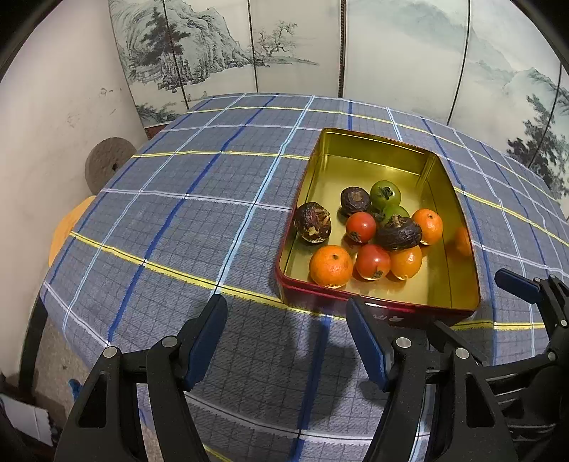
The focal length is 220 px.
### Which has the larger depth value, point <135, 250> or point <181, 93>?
point <181, 93>

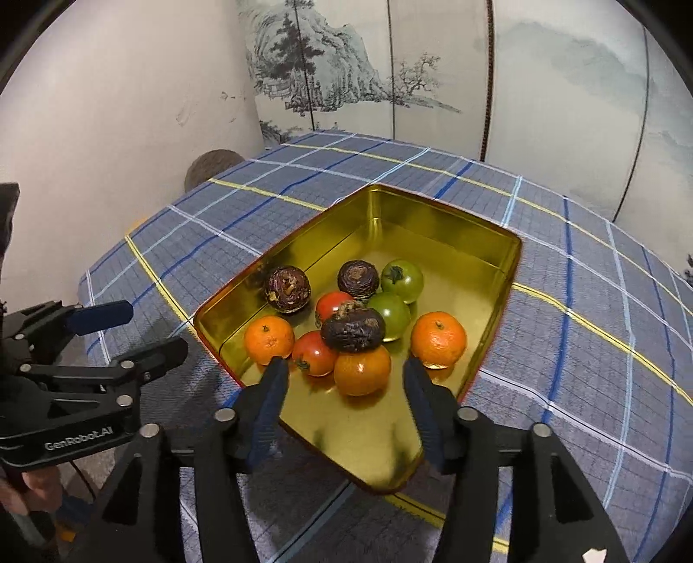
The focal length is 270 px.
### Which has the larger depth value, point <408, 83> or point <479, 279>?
point <408, 83>

